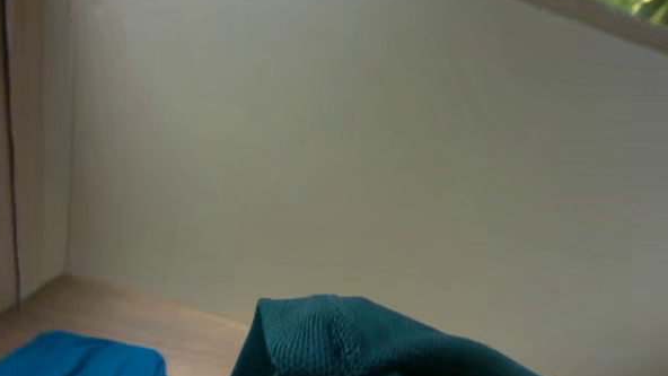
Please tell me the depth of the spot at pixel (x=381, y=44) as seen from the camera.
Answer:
approximately 57.2 centimetres
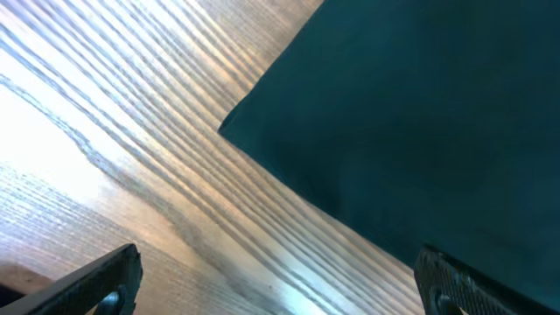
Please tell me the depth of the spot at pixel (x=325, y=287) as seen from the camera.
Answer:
approximately 24.4 centimetres
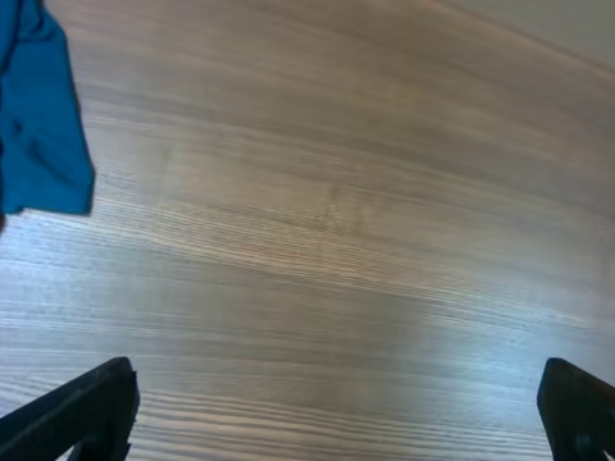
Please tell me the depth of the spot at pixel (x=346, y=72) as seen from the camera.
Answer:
approximately 46.8 centimetres
